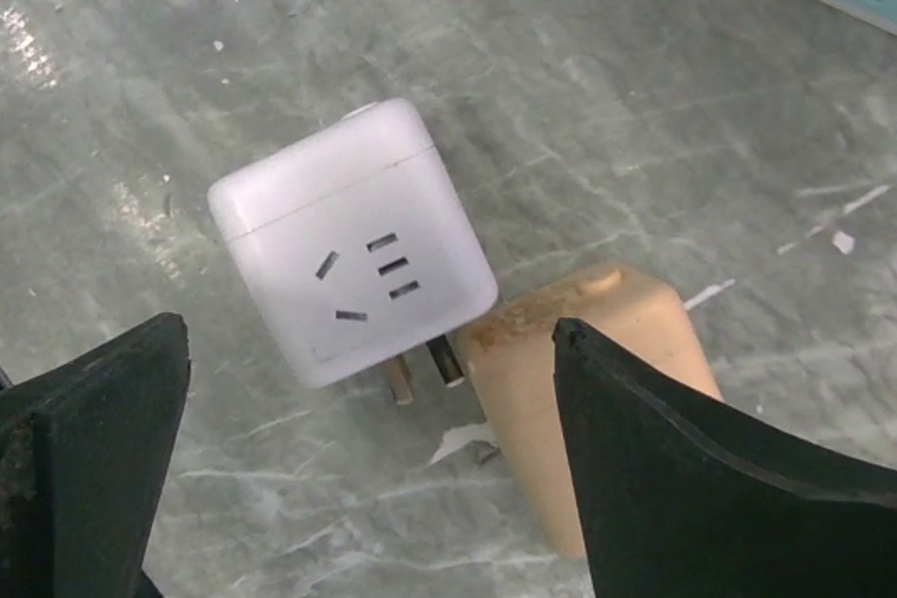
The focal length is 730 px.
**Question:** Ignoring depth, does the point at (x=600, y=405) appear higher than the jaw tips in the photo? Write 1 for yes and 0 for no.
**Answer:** 0.

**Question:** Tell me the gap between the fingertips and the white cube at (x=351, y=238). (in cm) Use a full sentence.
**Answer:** The white cube at (x=351, y=238) lies roughly 3.2 cm from the fingertips.

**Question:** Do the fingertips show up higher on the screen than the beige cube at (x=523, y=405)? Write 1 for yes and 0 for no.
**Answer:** 1.

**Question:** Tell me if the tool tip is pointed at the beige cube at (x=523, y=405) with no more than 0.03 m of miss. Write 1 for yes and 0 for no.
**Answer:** 0

